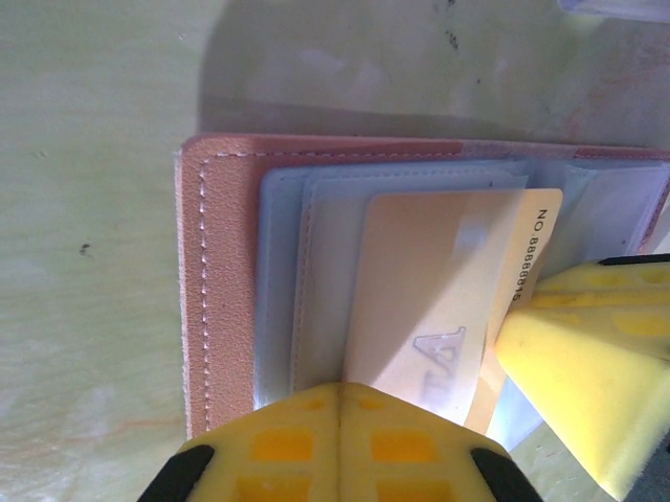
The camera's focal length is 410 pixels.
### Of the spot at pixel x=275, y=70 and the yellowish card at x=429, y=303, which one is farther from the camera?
the yellowish card at x=429, y=303

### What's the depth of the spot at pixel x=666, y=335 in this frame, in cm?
around 8.2 cm

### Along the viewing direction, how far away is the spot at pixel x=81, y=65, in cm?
around 5.6 cm

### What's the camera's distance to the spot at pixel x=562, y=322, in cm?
around 9.4 cm

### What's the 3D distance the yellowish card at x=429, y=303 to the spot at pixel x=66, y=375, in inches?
around 2.9 in

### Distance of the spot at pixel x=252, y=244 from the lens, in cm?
around 7.4 cm

